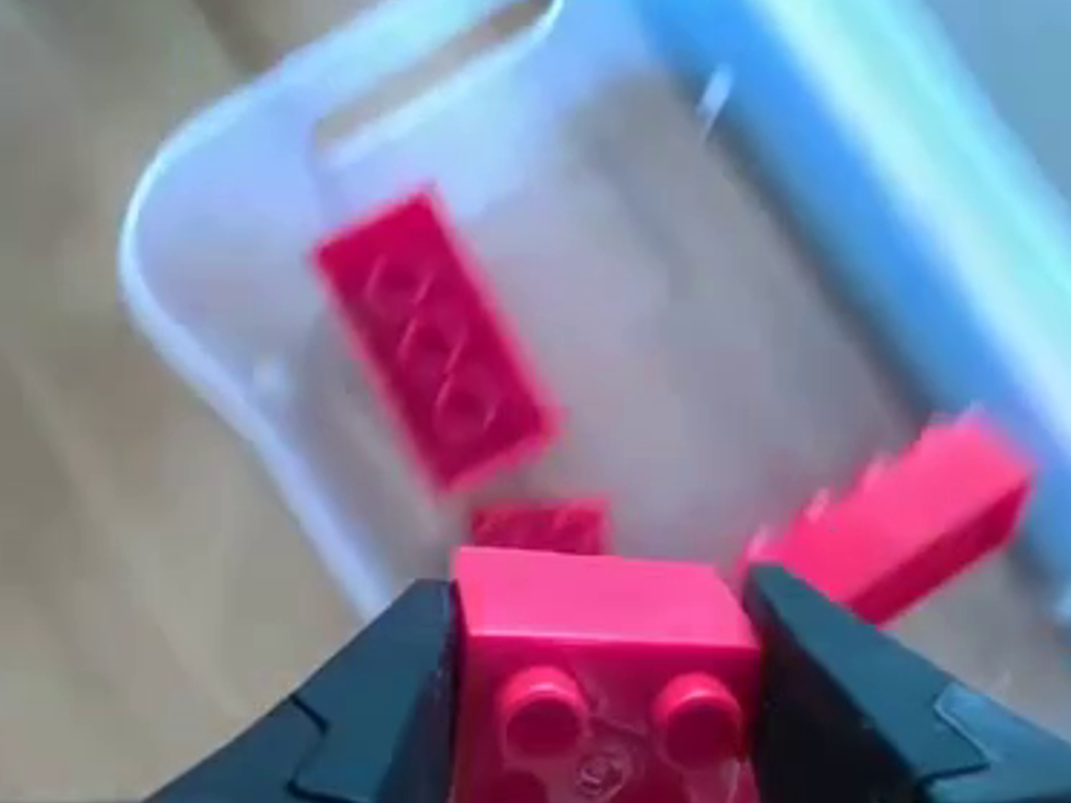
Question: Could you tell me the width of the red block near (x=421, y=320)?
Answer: Around 31 mm

